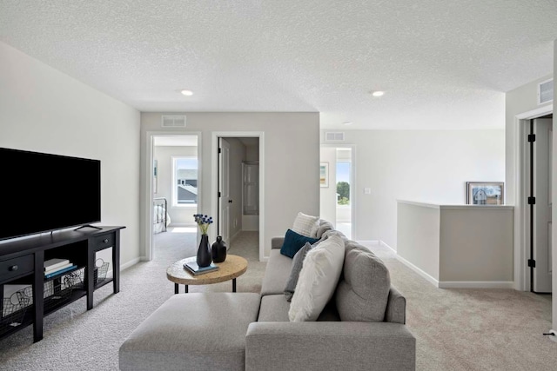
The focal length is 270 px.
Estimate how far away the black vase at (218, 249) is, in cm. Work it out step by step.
Edge pixels: (218, 235), (218, 263)
True size ≈ 27.1 cm
Size in the image = 263 - 235 = 28 px
Distance from the camera = focal length * true size / size in the image = 270 * 27.1 / 28 = 261.3 cm
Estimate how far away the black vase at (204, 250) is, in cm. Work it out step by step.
Edge pixels: (203, 233), (203, 267)
True size ≈ 30.6 cm
Size in the image = 267 - 233 = 34 px
Distance from the camera = focal length * true size / size in the image = 270 * 30.6 / 34 = 243.0 cm
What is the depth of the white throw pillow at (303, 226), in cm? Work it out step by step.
Edge pixels: (294, 220), (318, 228)
True size ≈ 29.8 cm
Size in the image = sqrt((318 - 294)^2 + (228 - 220)^2) = 25 px
Distance from the camera = focal length * true size / size in the image = 270 * 29.8 / 25 = 321.8 cm
